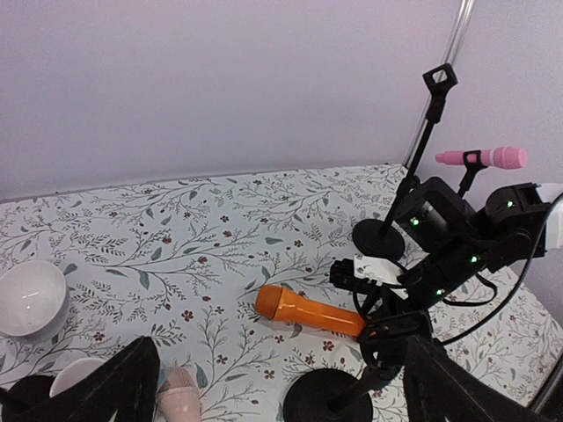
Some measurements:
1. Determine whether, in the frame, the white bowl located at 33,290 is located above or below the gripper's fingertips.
above
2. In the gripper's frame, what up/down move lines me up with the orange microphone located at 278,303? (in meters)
0.183 m down
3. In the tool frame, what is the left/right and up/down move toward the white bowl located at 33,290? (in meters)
0.333 m left, then 0.146 m down
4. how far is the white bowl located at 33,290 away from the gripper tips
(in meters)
0.398 m
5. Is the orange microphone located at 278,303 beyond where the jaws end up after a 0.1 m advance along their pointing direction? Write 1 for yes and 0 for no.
1
